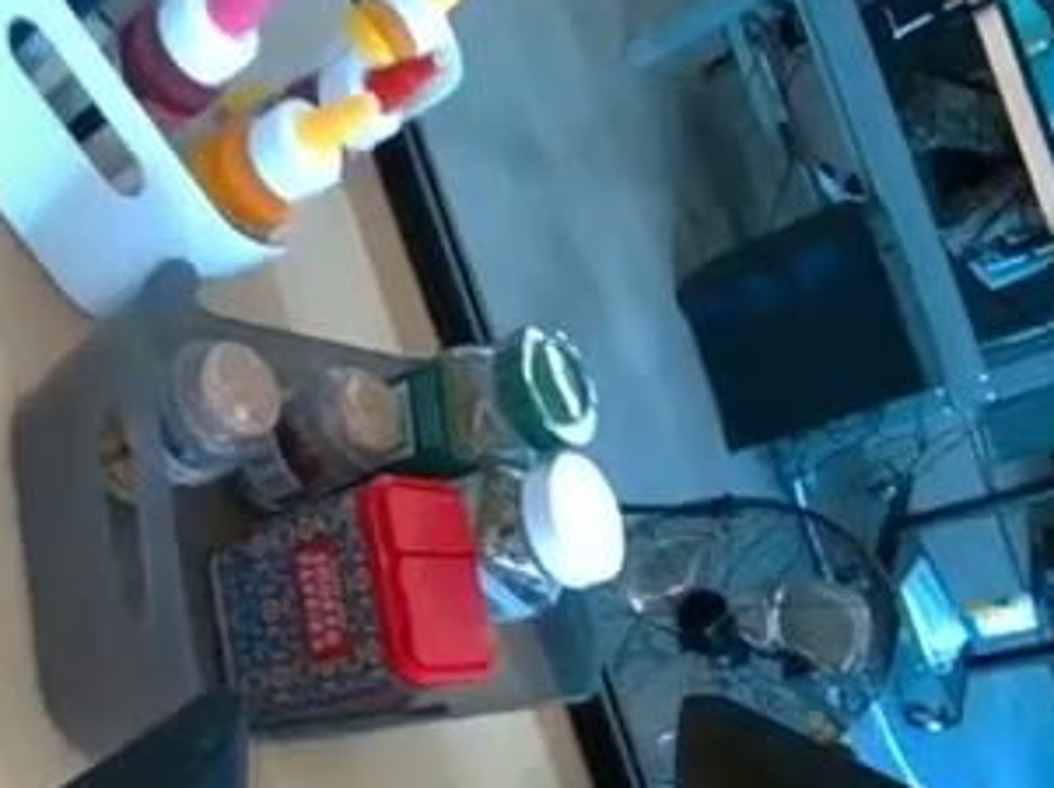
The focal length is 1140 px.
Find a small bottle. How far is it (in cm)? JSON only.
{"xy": [271, 159], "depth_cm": 34.2}
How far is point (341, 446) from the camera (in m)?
0.391
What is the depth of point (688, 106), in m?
3.241
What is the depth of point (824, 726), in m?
1.663
